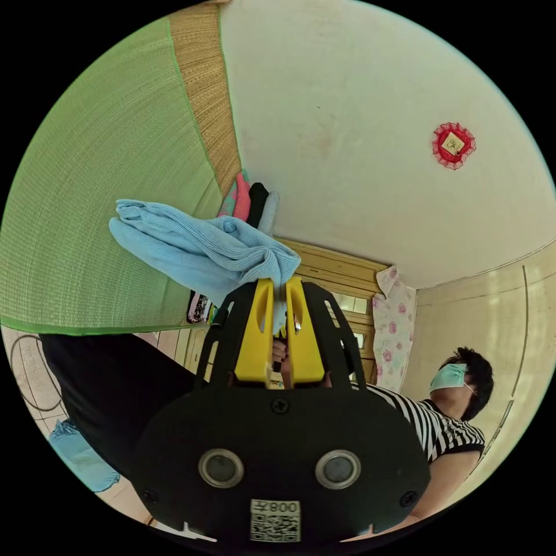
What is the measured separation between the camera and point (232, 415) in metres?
0.043

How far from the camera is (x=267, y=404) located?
0.047 metres

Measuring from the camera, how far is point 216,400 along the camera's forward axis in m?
0.047

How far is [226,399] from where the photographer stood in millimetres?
47

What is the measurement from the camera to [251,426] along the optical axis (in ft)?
0.132

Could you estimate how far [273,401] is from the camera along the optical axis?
0.048 meters

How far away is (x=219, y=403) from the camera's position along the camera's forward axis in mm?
46

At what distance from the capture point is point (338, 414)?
0.043 meters

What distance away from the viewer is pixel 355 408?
0.044 m

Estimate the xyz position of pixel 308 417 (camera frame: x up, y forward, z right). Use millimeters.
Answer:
(-45, 43, 9)
